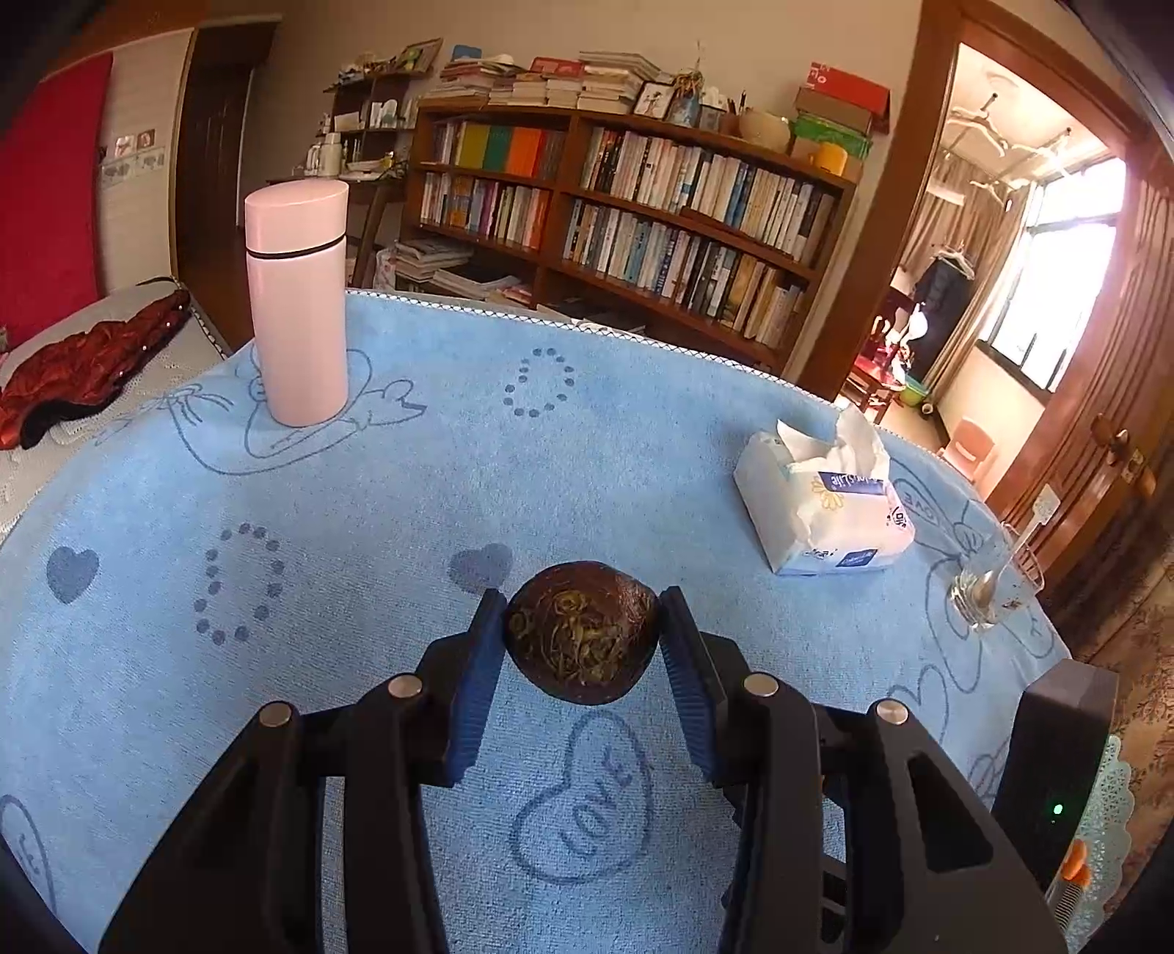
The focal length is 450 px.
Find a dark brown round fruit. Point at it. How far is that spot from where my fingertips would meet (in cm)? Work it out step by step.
Where the fingertips would meet: at (581, 601), depth ≈ 13.1 cm
Dark brown round fruit: at (580, 624), depth ≈ 10.7 cm
Forward = object depth - fingertip depth = 10.7 - 13.1 = -2.4 cm
Right of the fingertips ≈ 0.0 cm
Down from the fingertips ≈ -0.1 cm
Distance = sqrt(forward^2 + right^2 + down^2) = sqrt((-2.4)^2 + 0.0^2 + (-0.1)^2) = 2.4 cm
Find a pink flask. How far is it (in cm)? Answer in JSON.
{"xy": [295, 223], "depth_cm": 17.3}
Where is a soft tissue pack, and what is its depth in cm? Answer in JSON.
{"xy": [825, 508], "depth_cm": 25.0}
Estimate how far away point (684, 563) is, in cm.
25.3
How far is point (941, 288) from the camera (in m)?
2.962
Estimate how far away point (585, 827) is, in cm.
14.2
